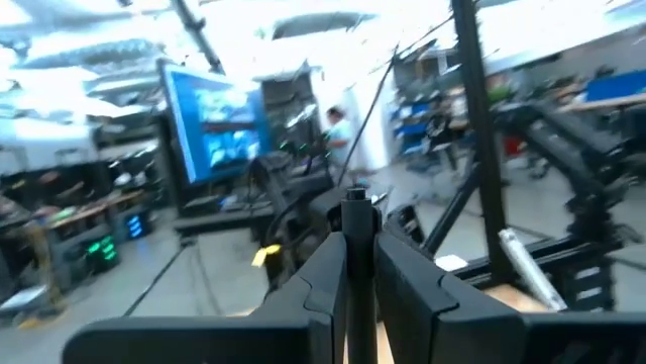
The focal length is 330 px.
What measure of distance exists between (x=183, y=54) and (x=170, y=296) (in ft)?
9.869

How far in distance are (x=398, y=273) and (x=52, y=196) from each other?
5.321 metres

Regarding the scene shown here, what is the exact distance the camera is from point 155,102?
5.047m

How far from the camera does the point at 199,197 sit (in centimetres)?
117.9

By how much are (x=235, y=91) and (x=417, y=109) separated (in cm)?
420.1

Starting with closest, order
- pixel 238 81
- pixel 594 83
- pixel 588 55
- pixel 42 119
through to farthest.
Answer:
1. pixel 238 81
2. pixel 594 83
3. pixel 588 55
4. pixel 42 119

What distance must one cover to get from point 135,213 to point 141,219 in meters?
0.127

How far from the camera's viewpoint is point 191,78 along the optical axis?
114.9cm

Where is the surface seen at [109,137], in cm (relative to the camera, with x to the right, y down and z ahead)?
(-325.3, -72.3, 487.9)

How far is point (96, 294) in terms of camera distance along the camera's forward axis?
11.036 feet

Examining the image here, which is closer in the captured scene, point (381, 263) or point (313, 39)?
point (381, 263)

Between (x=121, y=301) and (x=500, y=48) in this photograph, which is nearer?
(x=121, y=301)

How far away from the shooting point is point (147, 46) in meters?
4.122

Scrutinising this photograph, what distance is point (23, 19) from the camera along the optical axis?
3.520m

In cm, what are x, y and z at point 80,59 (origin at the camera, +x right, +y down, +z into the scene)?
(-313.4, -160.7, 413.0)

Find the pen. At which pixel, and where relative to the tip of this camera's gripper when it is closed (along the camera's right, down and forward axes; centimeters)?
[354,265], offset (-0.1, 0.6, -0.8)

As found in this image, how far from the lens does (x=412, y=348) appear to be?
70mm

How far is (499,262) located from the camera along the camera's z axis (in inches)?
23.93
